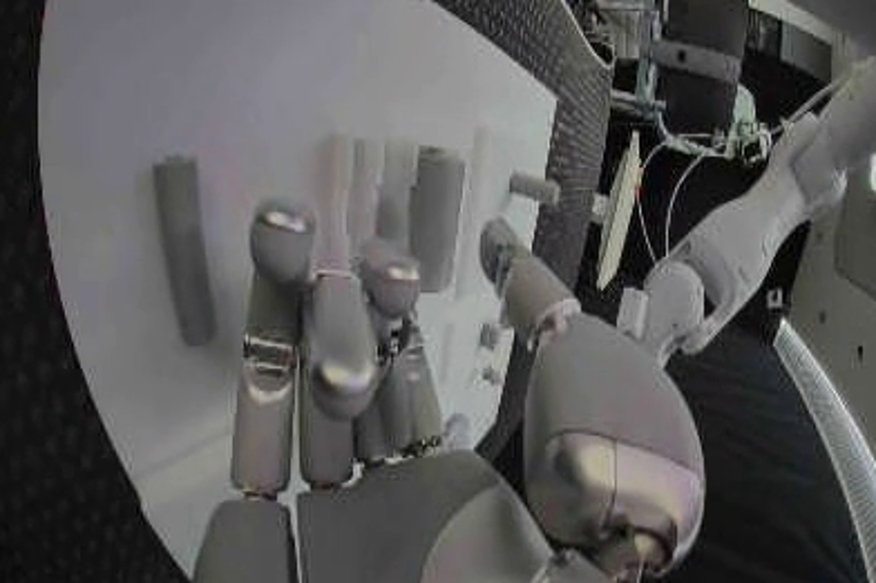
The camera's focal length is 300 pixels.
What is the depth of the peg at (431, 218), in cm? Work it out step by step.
True size ≈ 2.5 cm
Endpoints: (410, 216), (459, 222)
Size in pixels = √((459 - 410)² + (222 - 216)²) = 49 px
Distance = focal length · true size / size in pixels = 300 · 2.5 / 49 = 15.3 cm
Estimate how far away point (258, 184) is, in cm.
9.9
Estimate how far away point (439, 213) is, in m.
0.15
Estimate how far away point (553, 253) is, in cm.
45.4
